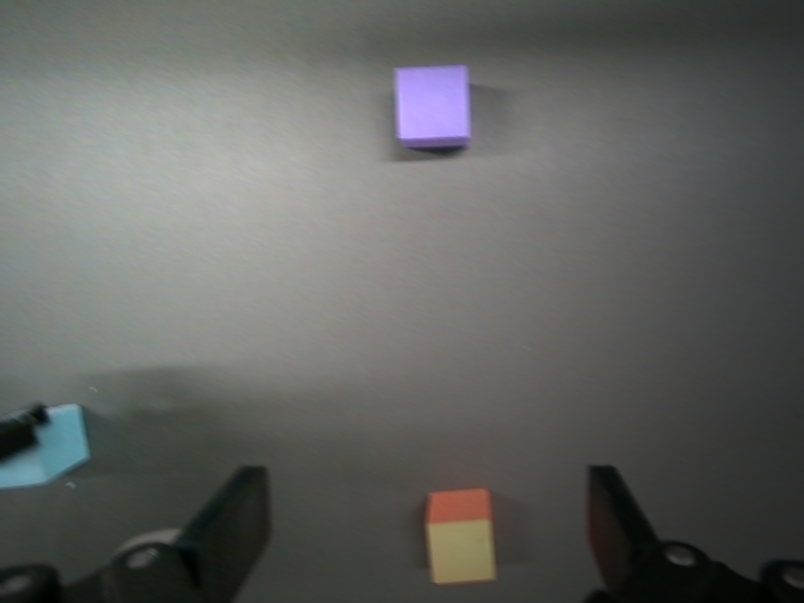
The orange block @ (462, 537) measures 6 cm across.
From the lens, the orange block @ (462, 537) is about 52 cm away.
